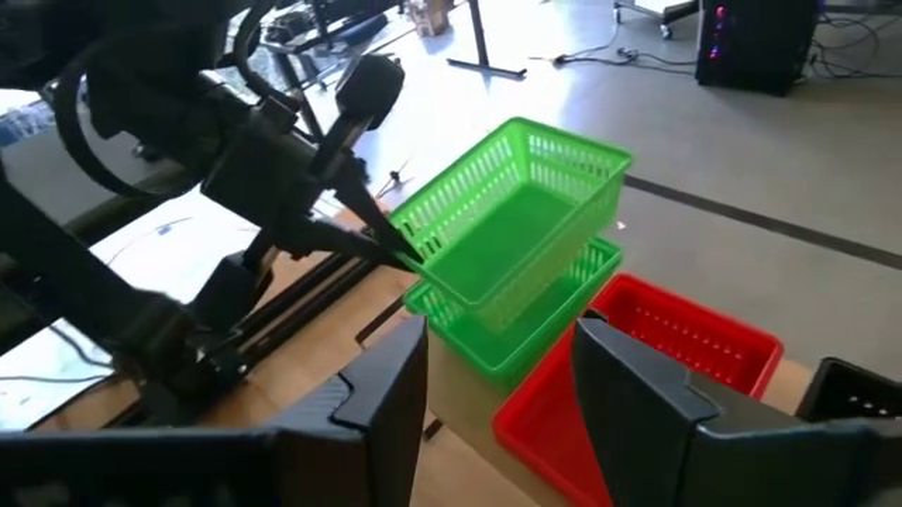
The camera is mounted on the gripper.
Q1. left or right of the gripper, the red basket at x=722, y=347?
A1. Right

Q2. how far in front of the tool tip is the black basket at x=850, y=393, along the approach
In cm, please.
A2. 12.3 cm

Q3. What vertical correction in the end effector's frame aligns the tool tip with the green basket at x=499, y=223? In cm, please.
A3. 5.0 cm down

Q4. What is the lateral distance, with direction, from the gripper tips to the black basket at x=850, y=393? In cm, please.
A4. 21.8 cm to the right

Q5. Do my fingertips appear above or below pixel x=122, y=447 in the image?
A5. Above

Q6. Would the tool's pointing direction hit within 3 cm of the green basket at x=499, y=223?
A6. Nope

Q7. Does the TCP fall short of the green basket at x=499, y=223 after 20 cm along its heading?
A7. Yep

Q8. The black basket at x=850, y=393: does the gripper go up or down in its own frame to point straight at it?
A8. Down

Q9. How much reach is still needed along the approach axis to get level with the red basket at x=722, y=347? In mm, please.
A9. 170 mm

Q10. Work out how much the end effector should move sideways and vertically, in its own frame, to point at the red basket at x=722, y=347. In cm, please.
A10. 16.7 cm to the right; 11.0 cm down

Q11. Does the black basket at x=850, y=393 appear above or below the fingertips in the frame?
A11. Below

